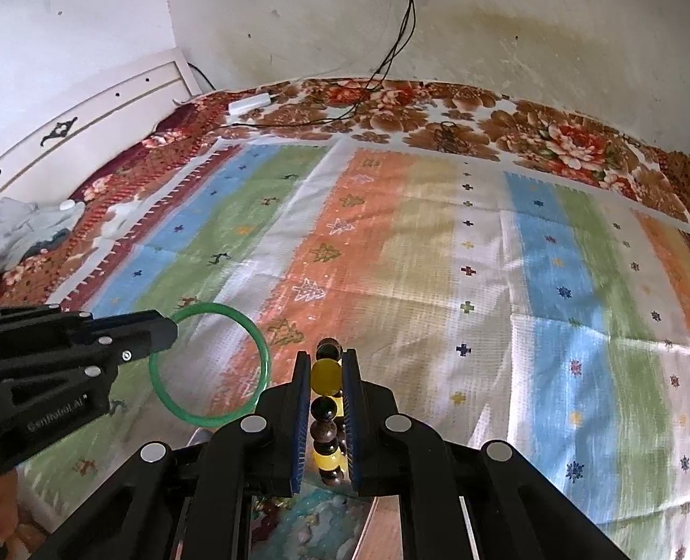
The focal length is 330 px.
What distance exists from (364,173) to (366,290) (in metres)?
0.29

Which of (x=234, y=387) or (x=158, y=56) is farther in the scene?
(x=158, y=56)

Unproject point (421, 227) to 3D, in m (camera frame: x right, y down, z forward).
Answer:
(0.114, -0.078, 0.469)

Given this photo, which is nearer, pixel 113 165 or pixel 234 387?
pixel 234 387

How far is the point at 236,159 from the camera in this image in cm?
68.3

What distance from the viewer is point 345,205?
1.706 feet

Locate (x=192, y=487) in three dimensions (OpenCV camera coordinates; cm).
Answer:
(-3.5, 4.9, 5.9)

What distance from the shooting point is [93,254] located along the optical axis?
0.48 meters

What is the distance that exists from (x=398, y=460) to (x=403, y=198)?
0.50 metres

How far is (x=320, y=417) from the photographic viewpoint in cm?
11.3

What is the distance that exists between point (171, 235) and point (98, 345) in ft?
1.43

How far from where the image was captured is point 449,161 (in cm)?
62.2

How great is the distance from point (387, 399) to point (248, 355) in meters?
0.27

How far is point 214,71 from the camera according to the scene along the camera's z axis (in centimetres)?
101.1

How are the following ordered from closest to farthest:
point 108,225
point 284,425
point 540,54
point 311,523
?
point 284,425 → point 311,523 → point 108,225 → point 540,54

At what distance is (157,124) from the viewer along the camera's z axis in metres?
0.91

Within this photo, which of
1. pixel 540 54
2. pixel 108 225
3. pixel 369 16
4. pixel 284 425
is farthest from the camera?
pixel 369 16

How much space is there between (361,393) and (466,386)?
0.781ft

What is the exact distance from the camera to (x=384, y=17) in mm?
726

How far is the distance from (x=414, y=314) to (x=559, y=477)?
0.784 feet

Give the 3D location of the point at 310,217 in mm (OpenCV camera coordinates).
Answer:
(-54, -98, 503)

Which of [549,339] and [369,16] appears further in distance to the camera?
[369,16]

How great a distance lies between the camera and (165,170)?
2.254ft
